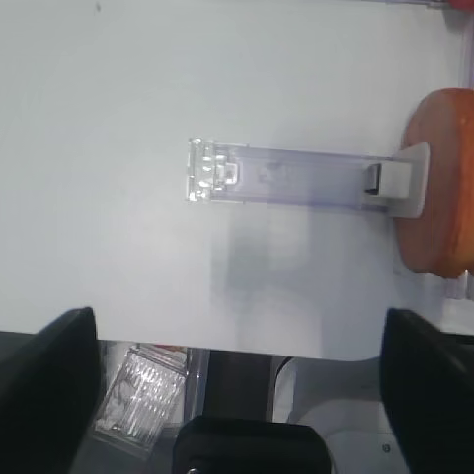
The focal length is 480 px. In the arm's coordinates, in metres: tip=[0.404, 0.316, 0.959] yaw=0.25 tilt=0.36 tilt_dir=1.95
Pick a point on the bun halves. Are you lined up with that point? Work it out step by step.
Bun halves: at (452, 189)
Spot straight below the gripper: (248, 253)
Error right in the image: about 0.090 m
Error up in the image: about 0.038 m
Image right, in the arm's axes = (cos(yaw), sin(yaw)) = (cos(0.25), sin(0.25)) = (0.969, 0.247)
Image up, in the arm's axes = (-sin(yaw), cos(yaw)) = (-0.247, 0.969)
Move = error right * image right + error up * image up = 0.090 * (0.969, 0.247) + 0.038 * (-0.247, 0.969) = (0.078, 0.059) m
Goal = tip + move = (0.404, 0.316) + (0.078, 0.059) = (0.482, 0.375) m
Distance to move = sqrt(0.078^2 + 0.059^2) = 0.098 m
Lined up (within 0.02 m)? 0.098 >= 0.02, so no
